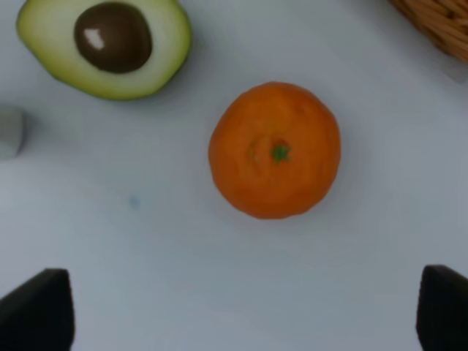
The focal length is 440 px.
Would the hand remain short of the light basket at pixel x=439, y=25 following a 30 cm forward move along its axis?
no
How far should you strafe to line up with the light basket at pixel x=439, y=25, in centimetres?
It's 10.2 cm to the right.
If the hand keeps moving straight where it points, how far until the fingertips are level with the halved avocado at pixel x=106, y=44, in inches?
It's 5.0 in.
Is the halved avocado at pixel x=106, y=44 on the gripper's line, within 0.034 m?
no
